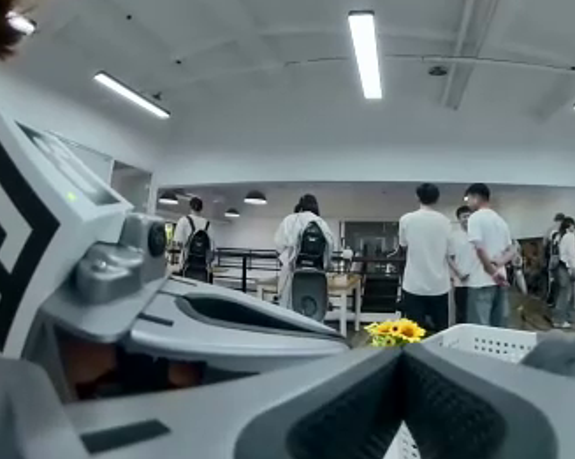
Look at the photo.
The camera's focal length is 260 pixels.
I want to know how far the spot at 494,123 is from the camera. Roughly is fine.
Answer:
The spot at 494,123 sits about 312 centimeters away.
For this image, determine the depth of the spot at 407,152. Roughly is fine.
Answer:
I'd estimate 370 centimeters.
Find the distance between the spot at 461,113 and the camera. Roughly is fine.
Answer:
Roughly 335 centimeters.
What's the z-distance of the spot at 484,284 from the camera? Roughly is fine.
Answer:
Close to 173 centimeters.
